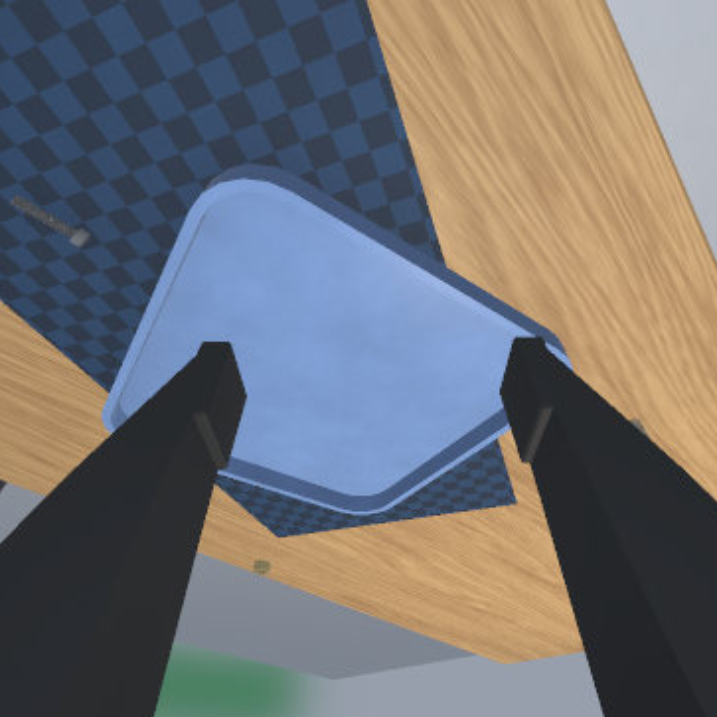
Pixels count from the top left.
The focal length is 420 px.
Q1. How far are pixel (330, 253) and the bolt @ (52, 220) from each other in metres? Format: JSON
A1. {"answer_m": 0.147}

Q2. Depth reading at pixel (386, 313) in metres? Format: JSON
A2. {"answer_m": 0.263}

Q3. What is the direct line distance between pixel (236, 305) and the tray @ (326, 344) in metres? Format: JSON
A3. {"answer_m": 0.064}

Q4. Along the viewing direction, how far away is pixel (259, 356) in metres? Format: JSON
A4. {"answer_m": 0.298}

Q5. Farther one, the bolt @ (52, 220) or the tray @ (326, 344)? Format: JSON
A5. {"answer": "tray"}

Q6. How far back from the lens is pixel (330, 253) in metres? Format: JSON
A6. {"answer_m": 0.233}

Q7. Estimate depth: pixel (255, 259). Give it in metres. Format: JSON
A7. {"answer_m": 0.238}

